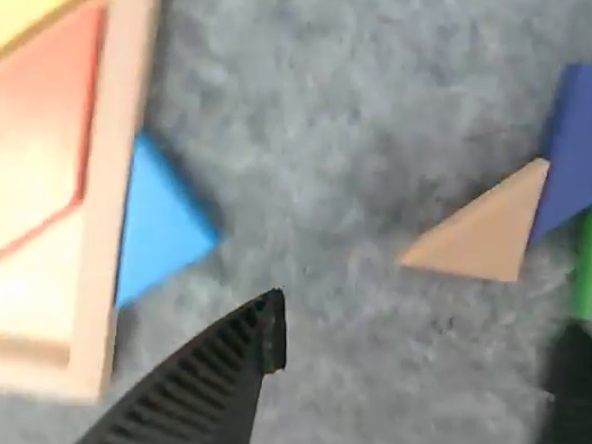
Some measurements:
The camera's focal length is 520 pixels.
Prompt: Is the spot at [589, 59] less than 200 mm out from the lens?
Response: yes

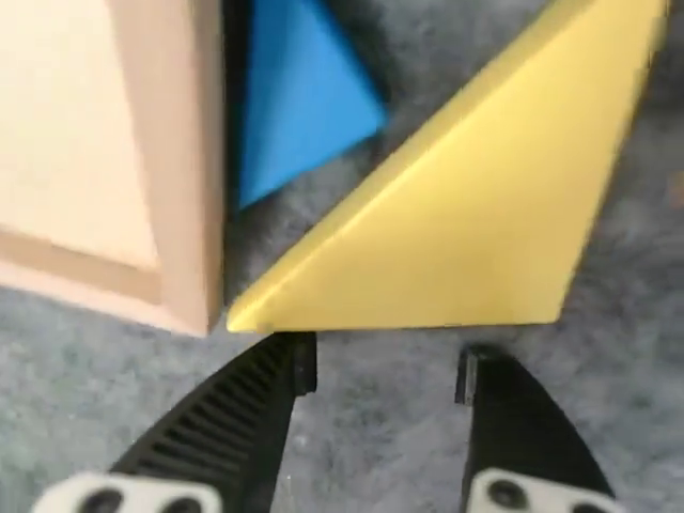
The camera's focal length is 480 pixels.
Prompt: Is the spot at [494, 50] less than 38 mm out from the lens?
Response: no

